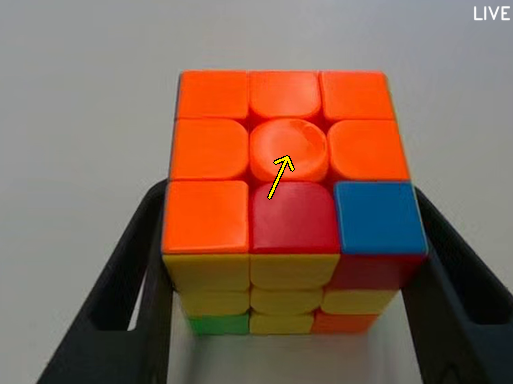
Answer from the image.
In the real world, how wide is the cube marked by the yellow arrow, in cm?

5.7

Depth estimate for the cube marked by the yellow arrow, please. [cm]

10.6

